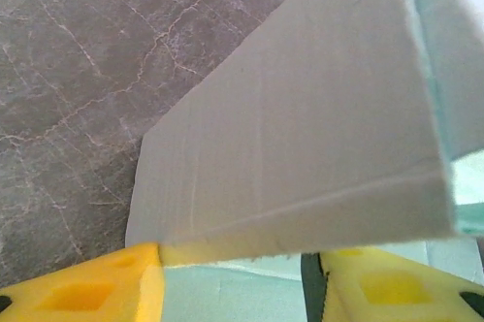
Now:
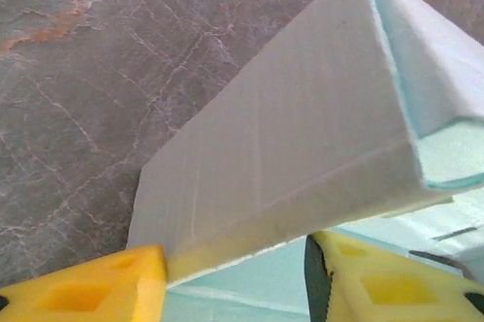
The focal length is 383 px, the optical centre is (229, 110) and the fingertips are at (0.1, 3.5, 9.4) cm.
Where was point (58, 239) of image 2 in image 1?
[55, 153]
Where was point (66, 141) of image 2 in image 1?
[69, 62]
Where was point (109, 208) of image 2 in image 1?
[108, 131]
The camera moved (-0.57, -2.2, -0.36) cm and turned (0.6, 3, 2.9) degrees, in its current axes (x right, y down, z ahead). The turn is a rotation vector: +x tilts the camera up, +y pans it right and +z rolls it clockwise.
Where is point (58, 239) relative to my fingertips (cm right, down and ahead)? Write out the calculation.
Same point in image 1: (55, 153)
Lens distortion: small
With the camera's turn undone = (55, 153) rotated by (-0.6, -3, -2.9) degrees = (33, 168)
Shift in y = 168 − 239 = -71 px
Pixels from centre = 168 − 110 = 58 px
Depth = (focal length × move down − pixels from centre × move ahead) ÷ shift = (383 × (-2.2) − 58 × (-0.36)) ÷ (-71) = (-842.6 − (-20.88)) ÷ (-71) = -821.72 ÷ (-71) = 11.6 cm
Right of the camera = (x − centre x) × depth ÷ focal length = (58 − 229) × 11.6 ÷ 383 = -5.2 cm
Down from the camera = (y − centre y) × depth ÷ focal length = (239 − 110) × 11.6 ÷ 383 = 3.9 cm
Offset = (right, down, depth) − fingertips = (-5.2, 3.9, 11.6) − (0.1, 3.5, 9.4) = (-5.3, 0.4, 2.2) cm
Between the fingers? no
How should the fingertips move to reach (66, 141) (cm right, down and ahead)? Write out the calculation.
Same point in image 1: (69, 62)
Lens distortion: small
With the camera's turn undone = (69, 62) rotated by (-0.6, -3, -2.9) degrees = (43, 74)
Shift in y = 74 − 141 = -67 px
Pixels from centre = 74 − 110 = -36 px
Depth = (focal length × move down − pixels from centre × move ahead) ÷ shift = (383 × (-2.2) − (-36) × (-0.36)) ÷ (-67) = (-842.6 − 12.96) ÷ (-67) = -855.56 ÷ (-67) = 12.8 cm
Right of the camera = (x − centre x) × depth ÷ focal length = (66 − 229) × 12.8 ÷ 383 = -5.4 cm
Down from the camera = (y − centre y) × depth ÷ focal length = (141 − 110) × 12.8 ÷ 383 = 1.0 cm
Offset = (right, down, depth) − fingertips = (-5.4, 1.0, 12.8) − (0.1, 3.5, 9.4) = (-5.5, -2.5, 3.4) cm
Between the fingers? no
